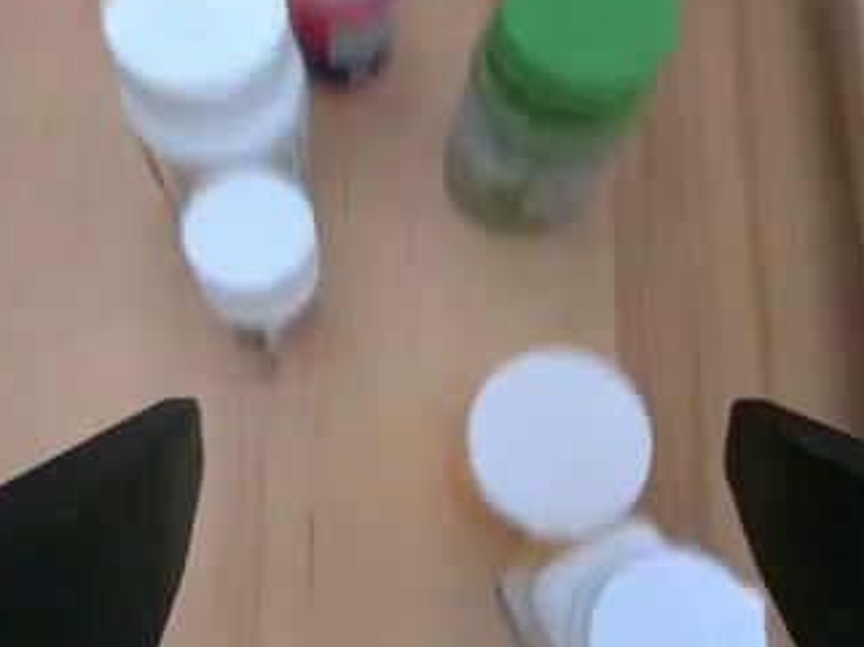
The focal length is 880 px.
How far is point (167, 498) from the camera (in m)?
0.09
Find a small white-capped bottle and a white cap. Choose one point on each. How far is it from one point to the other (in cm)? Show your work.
Small white-capped bottle: pixel (248, 226), depth ≈ 21.5 cm
White cap: pixel (556, 428), depth ≈ 20.8 cm
Gap in the image plane ≈ 8.9 cm
Depth gap = 21.5 - 20.8 = 0.7 cm
Total distance = √(gap in the image plane² + depth gap²) = √(8.9² + 0.7²) = 8.9 cm
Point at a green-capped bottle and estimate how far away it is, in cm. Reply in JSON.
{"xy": [580, 36], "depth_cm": 20.6}
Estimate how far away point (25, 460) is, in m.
0.26
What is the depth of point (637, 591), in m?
0.18
